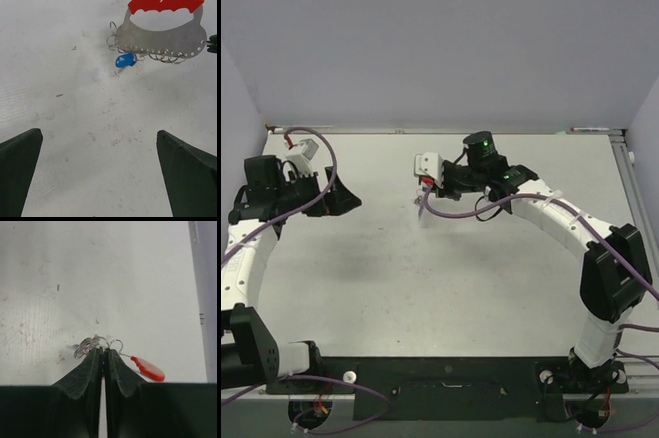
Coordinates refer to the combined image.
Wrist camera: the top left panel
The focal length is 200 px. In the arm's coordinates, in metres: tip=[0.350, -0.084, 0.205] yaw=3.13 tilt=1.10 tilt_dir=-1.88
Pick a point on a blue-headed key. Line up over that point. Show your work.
Blue-headed key: pixel (125, 60)
Spot straight below the gripper: (43, 134)
Gap right in the image ≈ 0.142 m
Gap up in the image ≈ 0.144 m
Image right, in the arm's axes = (cos(yaw), sin(yaw)) = (cos(3.13), sin(3.13)) = (-1.000, 0.012)
Image up, in the arm's axes = (-sin(yaw), cos(yaw)) = (-0.012, -1.000)
Move = gap right × image right + gap up × image up = 0.142 × (-1.000, 0.012) + 0.144 × (-0.012, -1.000) = (-0.144, -0.142) m
Goal = tip + move = (0.350, -0.084) + (-0.144, -0.142) = (0.206, -0.226) m
Distance to move = √((-0.144)² + (-0.142)²) = 0.202 m
Lined up to begin with (within 0.02 m)? 0.202 ≥ 0.02, so no
